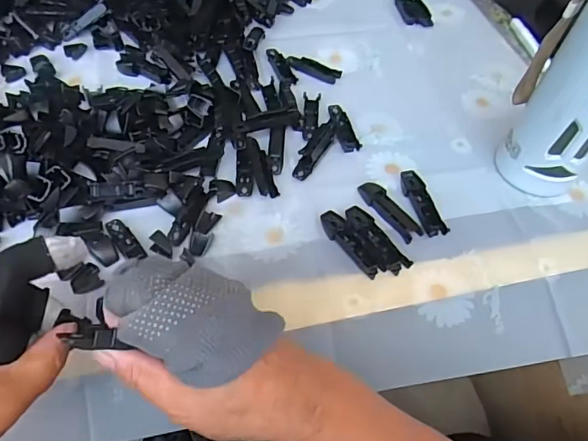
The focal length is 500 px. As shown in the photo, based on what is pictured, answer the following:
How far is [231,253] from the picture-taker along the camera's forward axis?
0.409 meters

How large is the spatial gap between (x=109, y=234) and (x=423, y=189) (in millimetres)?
274

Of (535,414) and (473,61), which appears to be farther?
(535,414)

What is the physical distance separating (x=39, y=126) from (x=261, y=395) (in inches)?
13.03

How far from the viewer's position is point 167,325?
232mm

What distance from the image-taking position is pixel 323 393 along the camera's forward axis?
26.6cm

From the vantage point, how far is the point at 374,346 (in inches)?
15.25

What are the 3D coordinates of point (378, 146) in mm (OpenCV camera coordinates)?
(83, -73, 492)

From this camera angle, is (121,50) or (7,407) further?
(121,50)

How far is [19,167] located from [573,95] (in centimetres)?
44.5

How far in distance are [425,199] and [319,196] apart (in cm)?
9.5

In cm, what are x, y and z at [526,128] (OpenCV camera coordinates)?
(20.2, -8.0, 44.1)

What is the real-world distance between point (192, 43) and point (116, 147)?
0.164 meters

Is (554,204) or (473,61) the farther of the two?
(473,61)

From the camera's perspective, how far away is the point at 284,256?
0.407 m

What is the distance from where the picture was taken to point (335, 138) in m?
0.488

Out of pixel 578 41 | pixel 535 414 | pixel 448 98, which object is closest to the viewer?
pixel 578 41

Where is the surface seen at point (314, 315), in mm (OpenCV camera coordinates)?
(15, 73, 387)

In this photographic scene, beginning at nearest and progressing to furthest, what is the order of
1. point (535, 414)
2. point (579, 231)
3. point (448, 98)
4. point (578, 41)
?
point (578, 41)
point (579, 231)
point (448, 98)
point (535, 414)

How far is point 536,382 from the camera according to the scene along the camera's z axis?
0.734 metres

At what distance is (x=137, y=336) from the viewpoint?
23.4 centimetres

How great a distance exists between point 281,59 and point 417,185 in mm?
214

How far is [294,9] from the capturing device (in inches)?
24.18
